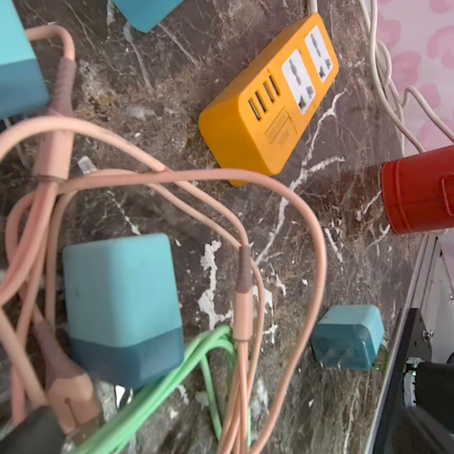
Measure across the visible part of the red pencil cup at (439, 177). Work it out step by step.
Physical size: about 8.4 cm
Opposite edges: (435, 150), (449, 227)
Size in the image = sqrt((449 - 435)^2 + (227 - 150)^2) = 78 px
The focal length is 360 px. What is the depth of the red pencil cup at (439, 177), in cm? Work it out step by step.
Distance from the camera = focal length * physical size / size in the image = 360 * 8.4 / 78 = 38.8 cm
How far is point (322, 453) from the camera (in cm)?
26.4
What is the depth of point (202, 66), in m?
0.221
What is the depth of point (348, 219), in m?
0.354
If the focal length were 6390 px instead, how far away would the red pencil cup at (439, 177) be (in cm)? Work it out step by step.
Distance from the camera = focal length * physical size / size in the image = 6390 * 8.4 / 78 = 688.2 cm
